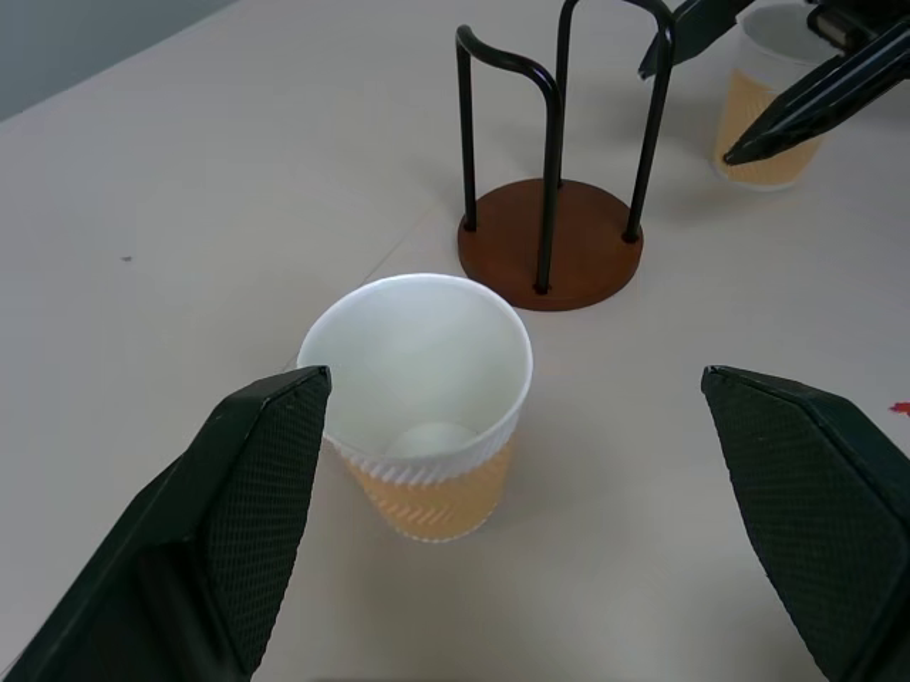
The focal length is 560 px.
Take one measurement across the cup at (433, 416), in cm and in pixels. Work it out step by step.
True size ≈ 10.2 cm
Edges: (390, 277), (469, 531)
Size in the image = sqrt((469 - 390)^2 + (531 - 277)^2) = 266 px
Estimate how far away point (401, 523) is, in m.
0.21
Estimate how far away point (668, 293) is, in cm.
29.8
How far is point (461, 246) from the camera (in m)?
0.32
